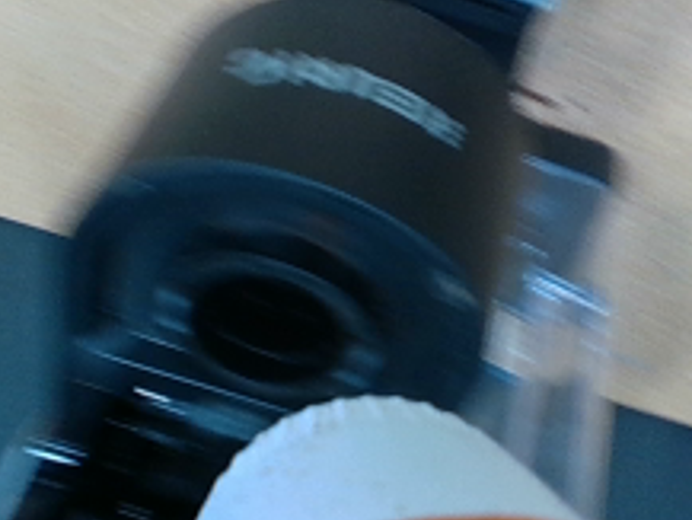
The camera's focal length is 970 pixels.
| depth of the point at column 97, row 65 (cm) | 56.8 |
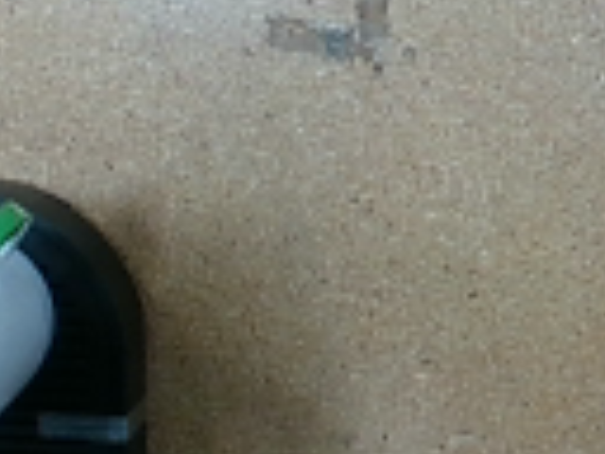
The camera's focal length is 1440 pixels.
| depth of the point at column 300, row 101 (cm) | 54.2 |
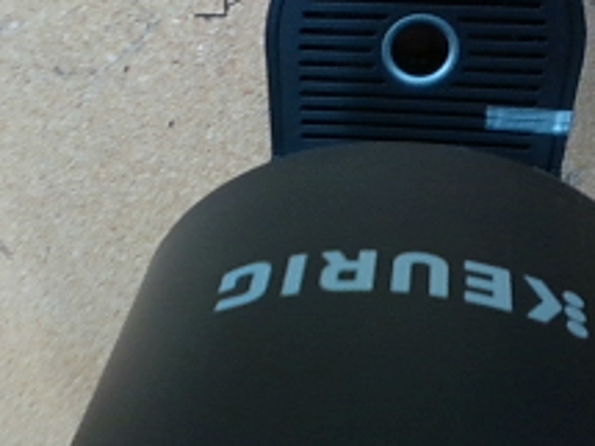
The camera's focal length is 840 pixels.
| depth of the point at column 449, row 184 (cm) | 14.4 |
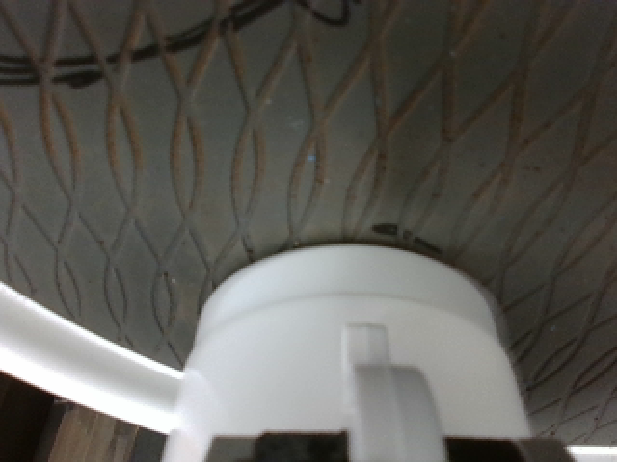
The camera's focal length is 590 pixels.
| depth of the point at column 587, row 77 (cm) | 7.8 |
